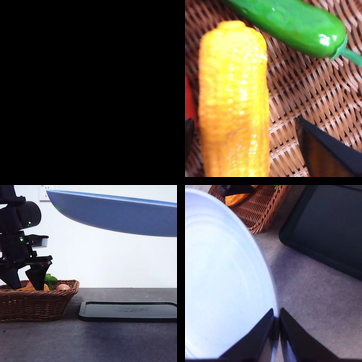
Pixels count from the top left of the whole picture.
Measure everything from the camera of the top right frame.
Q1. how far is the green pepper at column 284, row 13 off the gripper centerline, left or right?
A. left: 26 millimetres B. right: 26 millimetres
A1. B. right: 26 millimetres

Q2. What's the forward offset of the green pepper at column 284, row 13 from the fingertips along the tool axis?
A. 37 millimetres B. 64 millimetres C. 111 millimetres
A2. A. 37 millimetres

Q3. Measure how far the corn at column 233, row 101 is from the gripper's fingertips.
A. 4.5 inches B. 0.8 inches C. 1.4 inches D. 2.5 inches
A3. B. 0.8 inches

